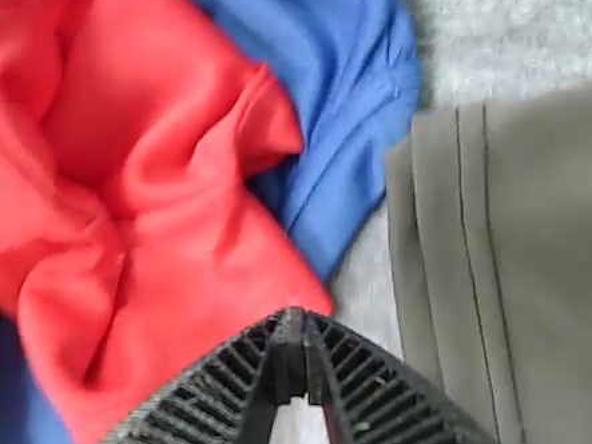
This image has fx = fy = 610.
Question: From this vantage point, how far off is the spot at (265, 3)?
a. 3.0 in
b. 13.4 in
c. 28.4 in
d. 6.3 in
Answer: d

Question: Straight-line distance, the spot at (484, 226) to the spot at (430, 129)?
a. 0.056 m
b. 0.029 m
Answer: b

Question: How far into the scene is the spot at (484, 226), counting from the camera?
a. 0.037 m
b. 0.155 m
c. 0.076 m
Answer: b

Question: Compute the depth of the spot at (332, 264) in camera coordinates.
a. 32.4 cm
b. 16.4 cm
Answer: b

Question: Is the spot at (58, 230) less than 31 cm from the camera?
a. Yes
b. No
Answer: a

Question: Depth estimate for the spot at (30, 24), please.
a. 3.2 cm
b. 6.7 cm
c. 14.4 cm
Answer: c

